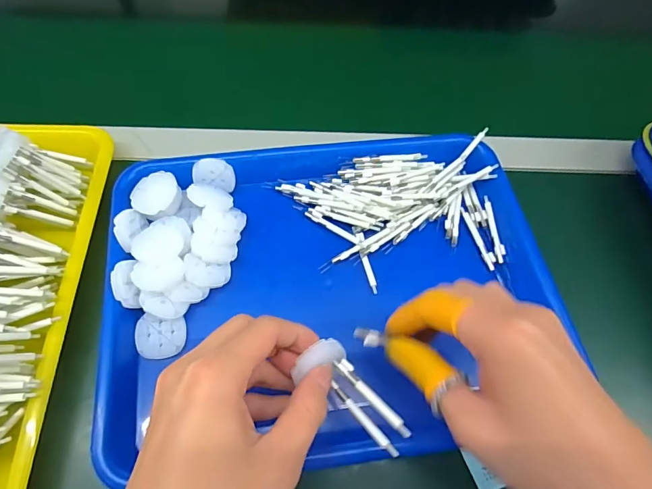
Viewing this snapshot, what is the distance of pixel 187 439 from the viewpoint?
173 mm

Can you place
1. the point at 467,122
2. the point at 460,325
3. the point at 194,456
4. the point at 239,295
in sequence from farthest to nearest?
the point at 467,122, the point at 239,295, the point at 460,325, the point at 194,456

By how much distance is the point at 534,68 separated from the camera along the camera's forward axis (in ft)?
6.520

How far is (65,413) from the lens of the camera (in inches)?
10.62

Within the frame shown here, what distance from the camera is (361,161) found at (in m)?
0.364

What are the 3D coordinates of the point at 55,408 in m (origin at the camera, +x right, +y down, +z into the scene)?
(-0.178, 0.108, 0.257)

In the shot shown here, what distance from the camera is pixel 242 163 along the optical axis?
0.370 metres

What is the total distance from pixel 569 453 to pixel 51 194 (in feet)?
1.172

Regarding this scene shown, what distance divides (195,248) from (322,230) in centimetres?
10.5

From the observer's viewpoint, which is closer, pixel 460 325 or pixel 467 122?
pixel 460 325

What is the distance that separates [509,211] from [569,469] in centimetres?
22.0

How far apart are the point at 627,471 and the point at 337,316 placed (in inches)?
7.31

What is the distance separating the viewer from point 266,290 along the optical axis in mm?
320

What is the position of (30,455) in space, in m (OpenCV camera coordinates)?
(-0.178, 0.127, 0.233)

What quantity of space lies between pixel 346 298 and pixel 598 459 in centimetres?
18.1

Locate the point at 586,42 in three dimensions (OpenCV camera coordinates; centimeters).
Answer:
(103.9, -81.2, 174.5)

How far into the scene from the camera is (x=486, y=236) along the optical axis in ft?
1.197

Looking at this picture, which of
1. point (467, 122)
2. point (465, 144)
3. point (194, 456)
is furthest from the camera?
point (467, 122)

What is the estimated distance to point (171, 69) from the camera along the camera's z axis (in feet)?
2.458

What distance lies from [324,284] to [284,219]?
0.214 feet

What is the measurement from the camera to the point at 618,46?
1650 millimetres

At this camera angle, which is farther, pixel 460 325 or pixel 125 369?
pixel 125 369
